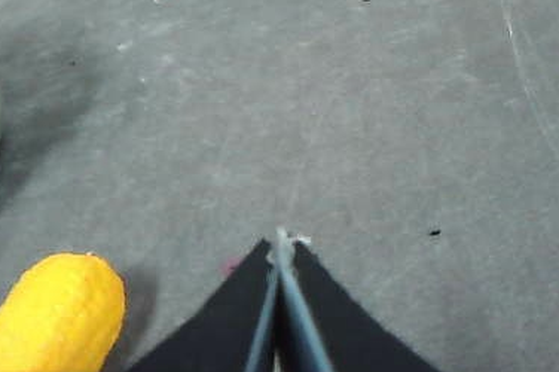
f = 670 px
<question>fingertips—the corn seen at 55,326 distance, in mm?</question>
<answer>About 115 millimetres straight-line.</answer>
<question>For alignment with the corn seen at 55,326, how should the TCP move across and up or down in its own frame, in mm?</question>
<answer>Move 72 millimetres left and 61 millimetres down.</answer>
